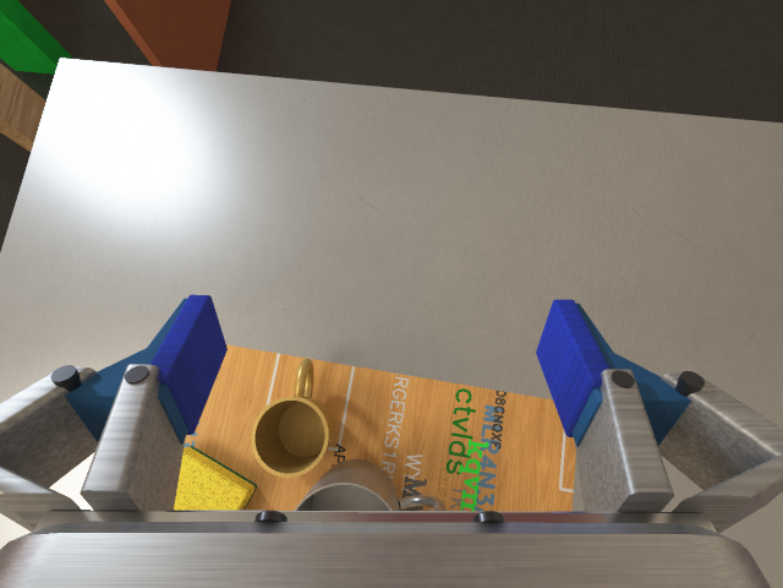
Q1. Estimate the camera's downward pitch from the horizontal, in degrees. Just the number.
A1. 78

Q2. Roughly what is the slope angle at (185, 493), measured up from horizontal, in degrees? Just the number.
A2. 0

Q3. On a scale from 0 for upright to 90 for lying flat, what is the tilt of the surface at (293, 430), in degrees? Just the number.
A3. 90

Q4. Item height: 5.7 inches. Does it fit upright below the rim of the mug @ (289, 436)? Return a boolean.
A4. False

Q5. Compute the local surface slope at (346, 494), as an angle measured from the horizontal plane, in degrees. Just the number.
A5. 0

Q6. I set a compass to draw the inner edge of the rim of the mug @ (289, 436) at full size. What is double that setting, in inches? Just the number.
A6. 2.5

